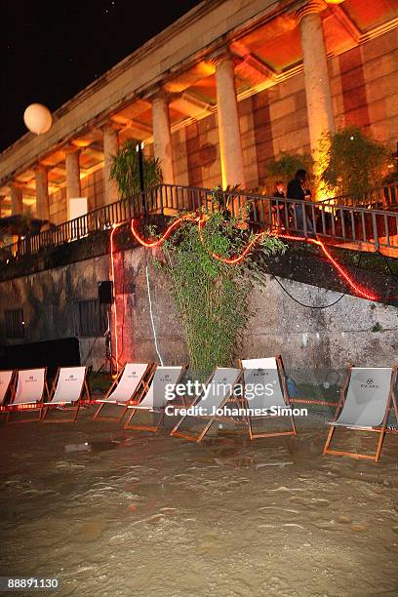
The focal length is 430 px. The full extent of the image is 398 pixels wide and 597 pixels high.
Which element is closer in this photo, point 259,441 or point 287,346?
point 259,441

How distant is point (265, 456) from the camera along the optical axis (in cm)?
488

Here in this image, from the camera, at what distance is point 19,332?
1402cm

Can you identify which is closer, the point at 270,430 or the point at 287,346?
the point at 270,430

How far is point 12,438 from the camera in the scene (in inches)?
253

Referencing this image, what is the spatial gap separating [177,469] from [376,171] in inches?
383

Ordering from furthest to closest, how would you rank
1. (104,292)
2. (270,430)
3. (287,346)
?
(104,292) → (287,346) → (270,430)

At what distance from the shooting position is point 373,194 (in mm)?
10672

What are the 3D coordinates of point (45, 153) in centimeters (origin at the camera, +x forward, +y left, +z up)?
(2439, 862, 813)

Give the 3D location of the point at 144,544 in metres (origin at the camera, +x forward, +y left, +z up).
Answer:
(3.07, 0.38, -1.74)

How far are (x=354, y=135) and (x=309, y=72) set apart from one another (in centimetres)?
397

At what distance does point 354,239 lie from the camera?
661 centimetres

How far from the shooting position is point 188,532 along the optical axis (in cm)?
321

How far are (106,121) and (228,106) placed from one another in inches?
296

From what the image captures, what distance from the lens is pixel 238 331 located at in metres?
7.39

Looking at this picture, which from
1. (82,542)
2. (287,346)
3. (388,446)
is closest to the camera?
(82,542)

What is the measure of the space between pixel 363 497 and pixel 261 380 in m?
2.65

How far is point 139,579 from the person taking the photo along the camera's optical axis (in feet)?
8.70

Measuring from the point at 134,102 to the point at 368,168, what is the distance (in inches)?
475

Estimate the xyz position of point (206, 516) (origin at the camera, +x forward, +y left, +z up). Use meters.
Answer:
(3.46, -0.06, -1.74)

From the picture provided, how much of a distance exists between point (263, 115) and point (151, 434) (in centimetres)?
1698

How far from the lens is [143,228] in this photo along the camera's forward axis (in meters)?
9.27

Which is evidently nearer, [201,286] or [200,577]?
[200,577]
